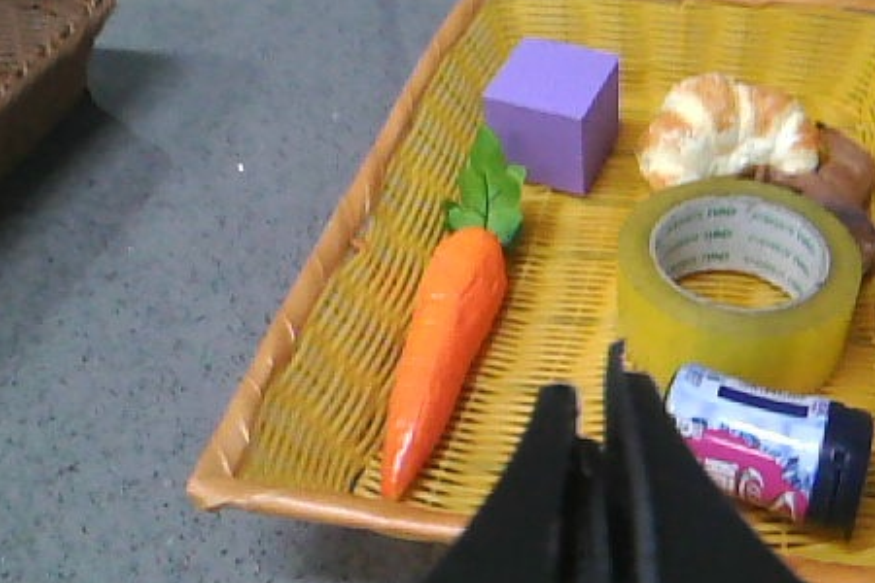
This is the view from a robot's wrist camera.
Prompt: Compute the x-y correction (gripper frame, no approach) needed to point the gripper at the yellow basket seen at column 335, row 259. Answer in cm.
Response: left by 11.6cm / down by 10.9cm

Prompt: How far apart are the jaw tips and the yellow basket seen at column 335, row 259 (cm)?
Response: 33.7cm

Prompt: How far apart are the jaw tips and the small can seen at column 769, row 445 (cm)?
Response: 25.7cm

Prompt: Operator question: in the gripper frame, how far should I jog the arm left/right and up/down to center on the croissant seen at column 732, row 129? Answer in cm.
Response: right by 7.6cm / down by 7.9cm

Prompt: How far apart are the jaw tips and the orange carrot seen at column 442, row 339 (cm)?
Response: 31.3cm

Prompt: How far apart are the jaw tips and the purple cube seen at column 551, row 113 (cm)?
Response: 39.5cm

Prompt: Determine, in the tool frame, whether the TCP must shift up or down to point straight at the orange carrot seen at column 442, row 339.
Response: down

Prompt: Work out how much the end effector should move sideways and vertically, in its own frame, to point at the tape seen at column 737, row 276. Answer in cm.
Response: right by 7.5cm / down by 14.4cm

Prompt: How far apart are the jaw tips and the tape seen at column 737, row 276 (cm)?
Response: 38.7cm

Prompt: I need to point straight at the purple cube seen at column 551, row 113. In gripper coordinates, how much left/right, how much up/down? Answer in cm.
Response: left by 2.2cm / down by 6.7cm

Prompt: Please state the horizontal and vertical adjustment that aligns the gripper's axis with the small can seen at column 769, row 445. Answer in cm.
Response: right by 6.5cm / down by 14.2cm

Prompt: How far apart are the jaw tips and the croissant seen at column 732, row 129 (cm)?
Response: 41.6cm

